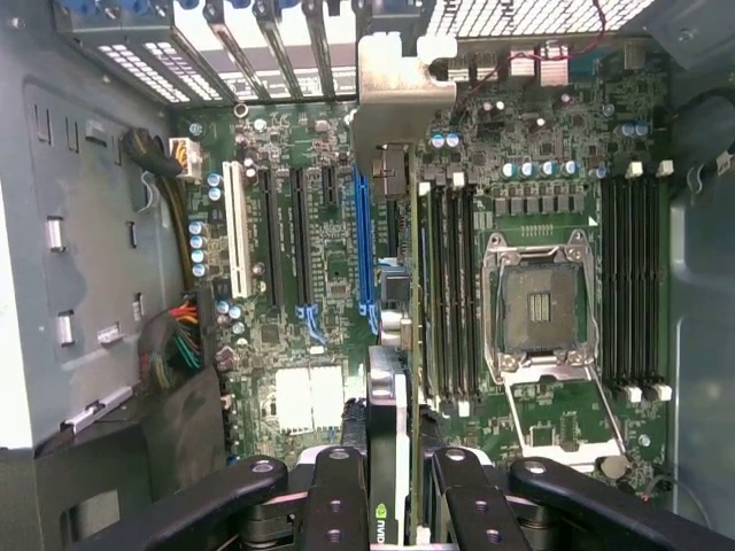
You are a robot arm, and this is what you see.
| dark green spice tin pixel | not in this picture |
| pixel of the motherboard | (320, 263) |
